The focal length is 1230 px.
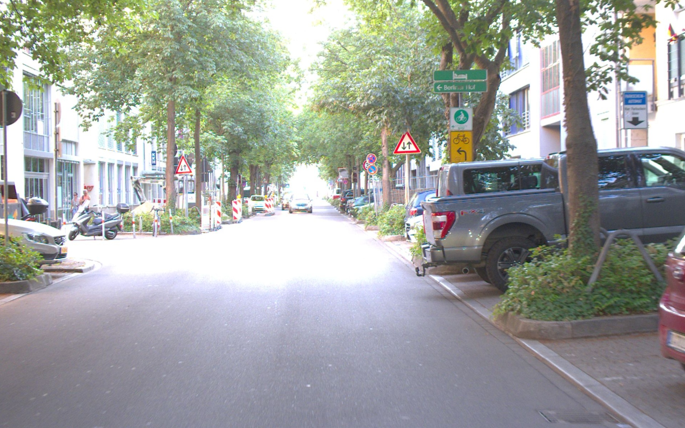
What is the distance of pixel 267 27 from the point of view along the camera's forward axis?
45.3 m

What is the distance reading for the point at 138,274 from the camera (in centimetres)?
2281

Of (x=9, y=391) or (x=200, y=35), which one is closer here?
(x=9, y=391)

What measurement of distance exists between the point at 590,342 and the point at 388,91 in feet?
76.5

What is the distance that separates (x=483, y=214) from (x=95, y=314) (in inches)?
222

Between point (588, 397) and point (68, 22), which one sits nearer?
point (588, 397)

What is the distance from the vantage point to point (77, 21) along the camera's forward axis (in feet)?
80.9

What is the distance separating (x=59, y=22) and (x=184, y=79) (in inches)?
927

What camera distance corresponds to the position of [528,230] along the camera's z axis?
1777 centimetres

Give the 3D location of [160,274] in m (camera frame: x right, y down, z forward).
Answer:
(-3.39, 1.11, 22.95)

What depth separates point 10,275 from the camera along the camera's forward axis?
767 inches

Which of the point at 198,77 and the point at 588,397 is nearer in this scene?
the point at 588,397

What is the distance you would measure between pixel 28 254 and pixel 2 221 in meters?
2.16

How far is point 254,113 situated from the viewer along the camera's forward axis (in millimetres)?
72234

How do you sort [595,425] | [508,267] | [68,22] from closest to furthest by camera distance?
[595,425] → [508,267] → [68,22]

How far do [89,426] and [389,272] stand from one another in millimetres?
14907

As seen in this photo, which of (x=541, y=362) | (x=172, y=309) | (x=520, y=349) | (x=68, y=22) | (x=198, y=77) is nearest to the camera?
(x=541, y=362)

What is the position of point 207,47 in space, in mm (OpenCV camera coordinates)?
(-4903, -6030, 44857)

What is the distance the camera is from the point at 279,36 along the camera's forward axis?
155 feet

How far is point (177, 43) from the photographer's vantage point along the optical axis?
143ft

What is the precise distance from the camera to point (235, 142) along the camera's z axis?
72564 millimetres

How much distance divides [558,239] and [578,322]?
508 centimetres

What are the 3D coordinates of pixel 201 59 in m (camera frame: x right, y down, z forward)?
(-5.08, -5.53, 44.31)
